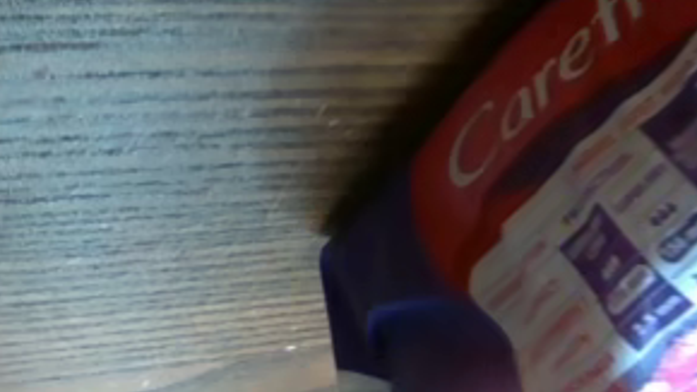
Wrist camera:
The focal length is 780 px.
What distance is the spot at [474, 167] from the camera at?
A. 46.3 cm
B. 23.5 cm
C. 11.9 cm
C. 11.9 cm
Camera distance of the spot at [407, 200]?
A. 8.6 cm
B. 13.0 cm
B. 13.0 cm
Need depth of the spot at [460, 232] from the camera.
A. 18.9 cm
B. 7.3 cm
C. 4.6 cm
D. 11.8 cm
D. 11.8 cm
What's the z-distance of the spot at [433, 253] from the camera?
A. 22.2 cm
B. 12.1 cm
B. 12.1 cm
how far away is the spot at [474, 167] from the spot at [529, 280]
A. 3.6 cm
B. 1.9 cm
B. 1.9 cm
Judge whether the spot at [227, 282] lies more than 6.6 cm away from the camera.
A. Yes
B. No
A. Yes
